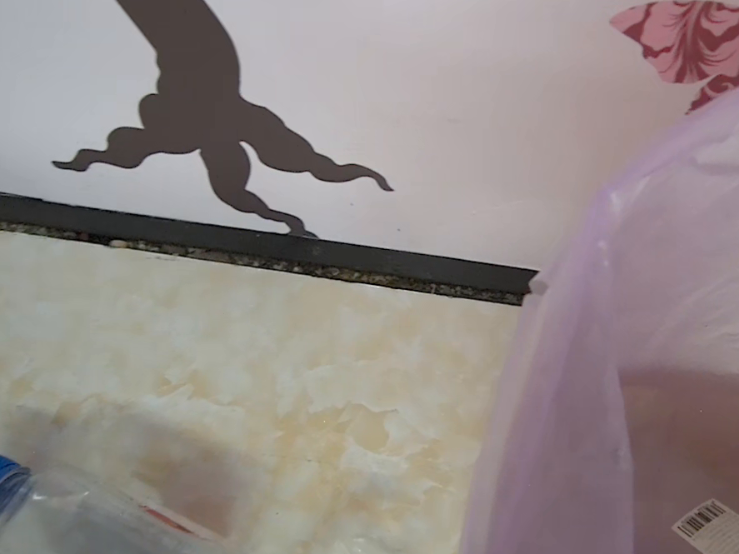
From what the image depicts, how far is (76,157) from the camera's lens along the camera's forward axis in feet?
1.516

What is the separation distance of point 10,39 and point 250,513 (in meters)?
0.304

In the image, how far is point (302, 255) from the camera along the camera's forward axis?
47.2 centimetres

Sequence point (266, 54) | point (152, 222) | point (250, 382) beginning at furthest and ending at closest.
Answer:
point (152, 222)
point (250, 382)
point (266, 54)

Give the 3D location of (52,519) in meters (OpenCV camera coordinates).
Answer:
(-0.174, 0.129, 0.354)

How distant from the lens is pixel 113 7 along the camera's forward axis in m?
0.340

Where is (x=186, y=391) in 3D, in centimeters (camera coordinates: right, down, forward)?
(-12.1, 7.5, 41.5)

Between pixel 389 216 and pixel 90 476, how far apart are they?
0.258 metres

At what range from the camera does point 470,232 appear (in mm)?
440

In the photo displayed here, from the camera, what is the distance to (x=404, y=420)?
394 millimetres

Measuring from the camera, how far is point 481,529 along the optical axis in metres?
0.091

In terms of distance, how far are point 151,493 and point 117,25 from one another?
26.6 cm

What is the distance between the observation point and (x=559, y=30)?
283 mm

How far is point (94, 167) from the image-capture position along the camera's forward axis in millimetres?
466

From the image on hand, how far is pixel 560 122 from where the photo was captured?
33.3cm

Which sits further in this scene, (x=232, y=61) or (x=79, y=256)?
(x=79, y=256)

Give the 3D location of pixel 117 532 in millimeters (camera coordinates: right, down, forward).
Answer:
(-146, 144, 367)

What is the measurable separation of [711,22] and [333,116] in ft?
0.738

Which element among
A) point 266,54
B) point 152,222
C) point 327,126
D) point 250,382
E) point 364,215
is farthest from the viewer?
point 152,222

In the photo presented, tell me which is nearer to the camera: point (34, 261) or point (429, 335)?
point (429, 335)

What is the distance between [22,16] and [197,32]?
0.330 feet

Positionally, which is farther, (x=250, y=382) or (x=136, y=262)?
(x=136, y=262)

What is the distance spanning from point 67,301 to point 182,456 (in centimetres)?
14.1
